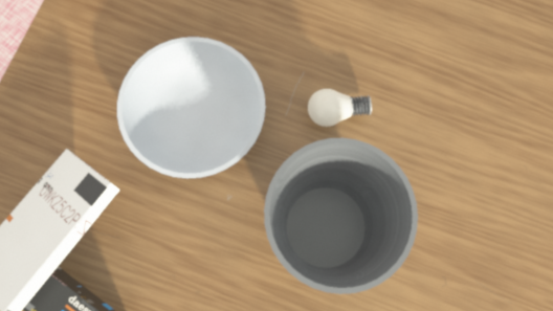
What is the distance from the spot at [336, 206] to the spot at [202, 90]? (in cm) approx. 12.2 centimetres
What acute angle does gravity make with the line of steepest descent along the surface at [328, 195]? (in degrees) approx. 90 degrees
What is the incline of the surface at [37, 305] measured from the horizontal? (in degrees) approx. 0 degrees
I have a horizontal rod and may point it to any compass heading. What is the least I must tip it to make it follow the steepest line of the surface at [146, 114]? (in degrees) approx. 39 degrees
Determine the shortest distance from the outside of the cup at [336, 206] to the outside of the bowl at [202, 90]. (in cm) approx. 3.6 centimetres
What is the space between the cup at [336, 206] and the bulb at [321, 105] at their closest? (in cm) approx. 3.5 centimetres
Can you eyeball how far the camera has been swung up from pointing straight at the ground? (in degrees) approx. 11 degrees
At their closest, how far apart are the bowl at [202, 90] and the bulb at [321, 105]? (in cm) approx. 3.2 centimetres
